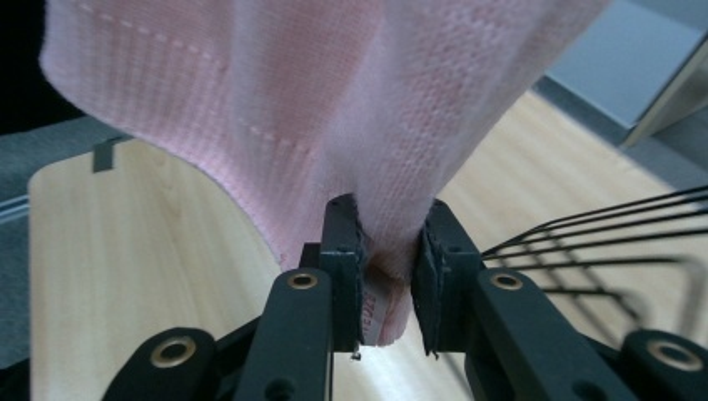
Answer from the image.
Answer this for the image: the point at [658, 136] closer to the camera than the point at [373, 161]? Answer in JSON.
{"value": false}
Verify: the point at [242, 221] has smaller depth from the camera than the point at [707, 129]. Answer in JSON.
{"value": true}
Guess how far the point at [204, 308] is from the lens. (Unit: centimetres) Answer in JSON.
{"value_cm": 29.7}
Find the real distance, not the image one, between the point at [373, 161] and the point at [242, 221]. (Unit: centimetres) Answer in JSON.
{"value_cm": 29.6}
How far is the point at [177, 62] from where the picture was taken (centimetres)? Answer in JSON.
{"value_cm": 12.2}
Check whether the distance from the camera to the point at [226, 84] is below 20 centimetres. Answer in JSON.
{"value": true}
